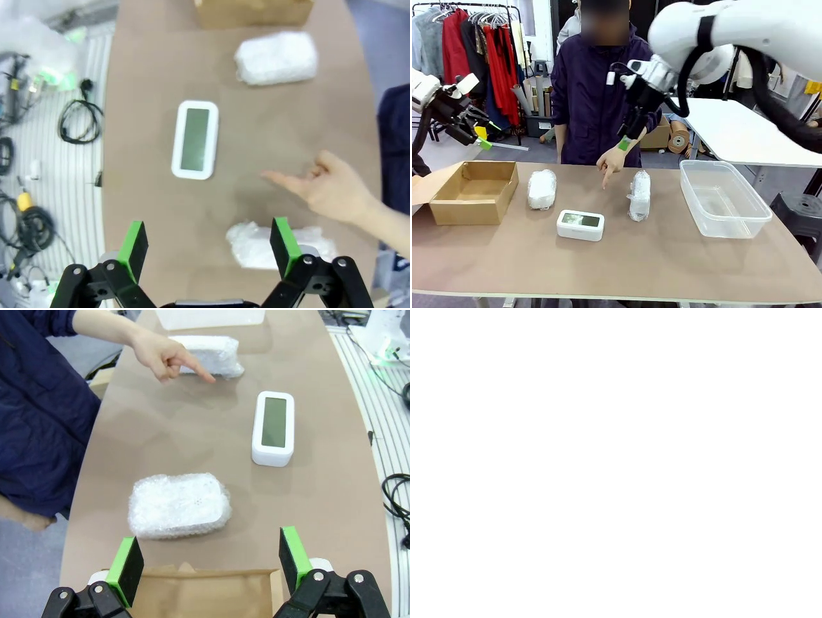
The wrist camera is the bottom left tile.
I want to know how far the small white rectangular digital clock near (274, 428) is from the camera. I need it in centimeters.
43 centimeters

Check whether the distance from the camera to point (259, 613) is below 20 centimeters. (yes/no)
no

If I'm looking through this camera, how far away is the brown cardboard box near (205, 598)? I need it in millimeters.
357 millimeters

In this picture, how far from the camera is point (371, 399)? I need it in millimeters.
640 millimeters

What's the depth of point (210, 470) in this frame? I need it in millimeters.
459 millimeters

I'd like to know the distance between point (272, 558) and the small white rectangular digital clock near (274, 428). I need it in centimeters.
22 centimeters

